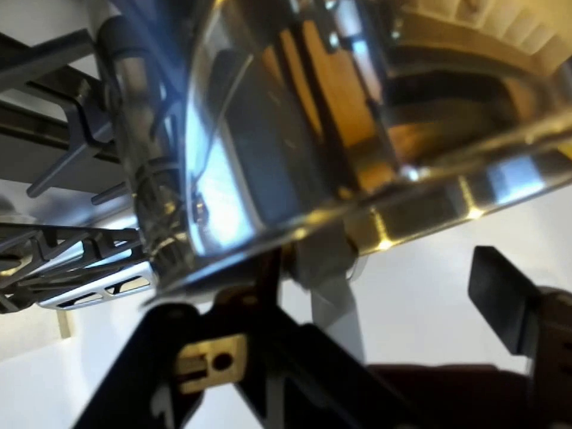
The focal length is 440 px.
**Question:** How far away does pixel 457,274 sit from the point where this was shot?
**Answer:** Somewhere near 56.0 centimeters.

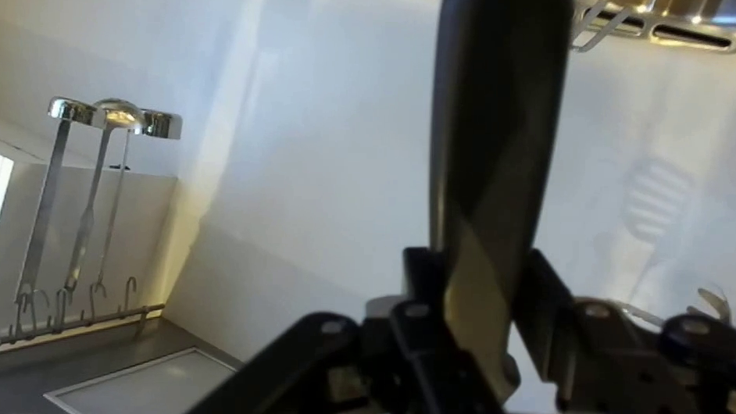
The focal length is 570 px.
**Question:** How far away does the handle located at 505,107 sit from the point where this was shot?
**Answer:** Somewhere near 12.1 centimeters.

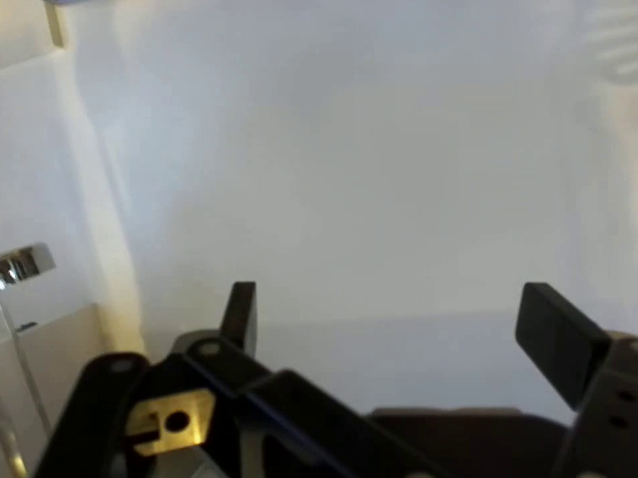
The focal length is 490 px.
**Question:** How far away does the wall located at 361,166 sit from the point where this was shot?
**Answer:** Somewhere near 60.1 centimeters.

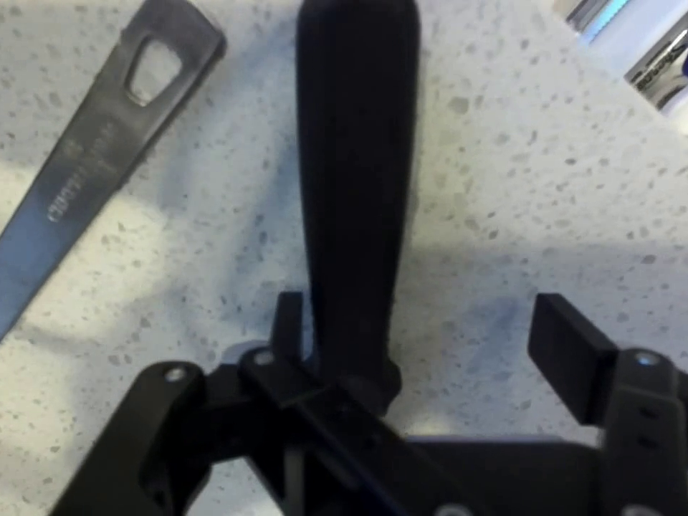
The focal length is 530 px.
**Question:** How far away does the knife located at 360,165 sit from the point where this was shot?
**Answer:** Somewhere near 13.4 centimeters.

